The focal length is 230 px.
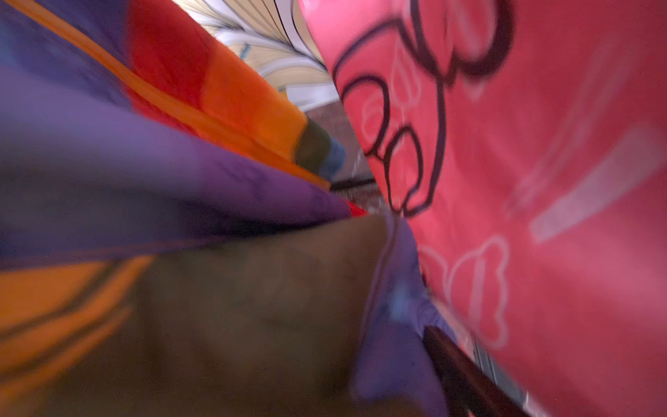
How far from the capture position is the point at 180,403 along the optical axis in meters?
0.051

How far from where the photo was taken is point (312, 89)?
542 millimetres

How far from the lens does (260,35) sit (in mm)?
446

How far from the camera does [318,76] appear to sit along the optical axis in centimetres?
51.7

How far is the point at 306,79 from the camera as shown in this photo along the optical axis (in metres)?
0.523

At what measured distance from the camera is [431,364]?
0.082 meters

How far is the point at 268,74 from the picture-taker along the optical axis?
515 millimetres

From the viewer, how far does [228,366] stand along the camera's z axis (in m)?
0.056
